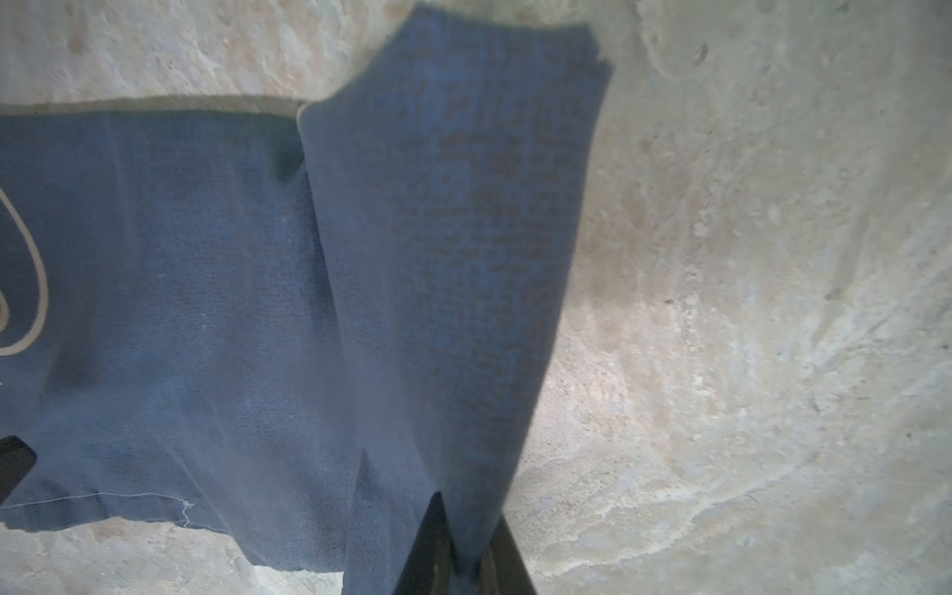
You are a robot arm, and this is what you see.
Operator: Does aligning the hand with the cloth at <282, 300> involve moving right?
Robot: no
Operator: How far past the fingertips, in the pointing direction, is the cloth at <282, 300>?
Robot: The cloth at <282, 300> is 70 millimetres ahead.
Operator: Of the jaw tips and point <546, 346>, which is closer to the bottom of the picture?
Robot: The jaw tips are closer to the bottom edge than point <546, 346>.
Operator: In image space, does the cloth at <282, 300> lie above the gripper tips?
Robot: Yes.
